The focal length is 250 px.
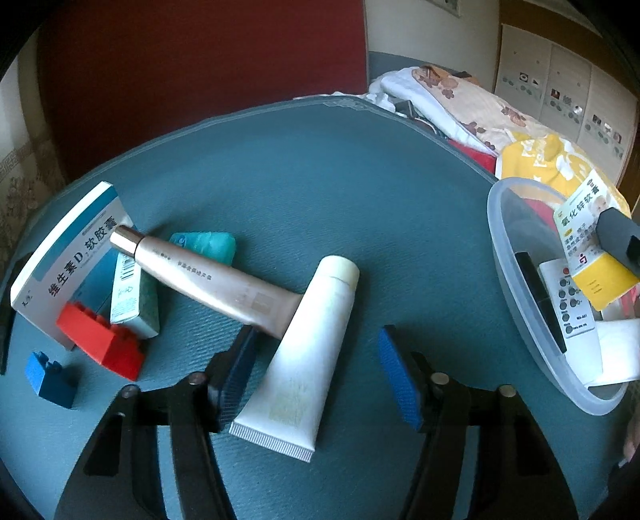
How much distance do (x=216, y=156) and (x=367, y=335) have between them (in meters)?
0.259

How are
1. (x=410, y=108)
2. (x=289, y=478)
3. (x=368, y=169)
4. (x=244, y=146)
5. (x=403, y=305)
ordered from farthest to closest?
(x=410, y=108) → (x=244, y=146) → (x=368, y=169) → (x=403, y=305) → (x=289, y=478)

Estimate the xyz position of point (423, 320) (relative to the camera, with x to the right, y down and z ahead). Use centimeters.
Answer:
(6.2, 3.0, 12.9)

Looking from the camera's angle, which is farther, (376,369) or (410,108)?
(410,108)

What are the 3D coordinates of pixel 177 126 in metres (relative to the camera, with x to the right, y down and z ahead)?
(-0.597, -0.614, 0.808)

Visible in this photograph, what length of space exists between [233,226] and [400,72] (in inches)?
63.94

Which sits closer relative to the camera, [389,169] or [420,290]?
[420,290]

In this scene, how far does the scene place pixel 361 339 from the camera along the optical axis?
12.4cm

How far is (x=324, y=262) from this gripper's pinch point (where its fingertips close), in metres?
0.038

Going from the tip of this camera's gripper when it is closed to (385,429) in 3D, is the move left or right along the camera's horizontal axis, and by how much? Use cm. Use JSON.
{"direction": "right", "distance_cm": 3.3}

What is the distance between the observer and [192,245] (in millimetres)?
141

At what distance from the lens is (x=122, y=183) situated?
235 mm

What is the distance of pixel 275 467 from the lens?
0.275ft

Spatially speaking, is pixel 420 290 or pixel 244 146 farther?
pixel 244 146

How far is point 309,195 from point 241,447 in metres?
0.184

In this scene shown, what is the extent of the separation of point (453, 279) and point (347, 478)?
13.5cm

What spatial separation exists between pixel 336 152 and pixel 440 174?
118 mm

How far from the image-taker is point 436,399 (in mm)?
67

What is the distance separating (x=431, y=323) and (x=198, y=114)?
3.779ft

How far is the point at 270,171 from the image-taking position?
8.88 inches

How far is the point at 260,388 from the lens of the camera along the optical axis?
0.313ft

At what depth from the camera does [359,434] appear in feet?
0.309

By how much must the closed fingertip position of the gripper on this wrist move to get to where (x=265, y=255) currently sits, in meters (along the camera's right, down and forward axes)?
(-0.032, -0.043, 0.028)

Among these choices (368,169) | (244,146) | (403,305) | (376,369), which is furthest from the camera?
(244,146)

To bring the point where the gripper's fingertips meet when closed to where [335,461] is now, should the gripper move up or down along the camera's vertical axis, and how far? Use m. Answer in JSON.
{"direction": "down", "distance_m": 0.052}

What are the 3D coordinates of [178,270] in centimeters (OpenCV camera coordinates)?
(-7.3, 0.1, 11.7)

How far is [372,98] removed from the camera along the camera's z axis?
70.5 cm
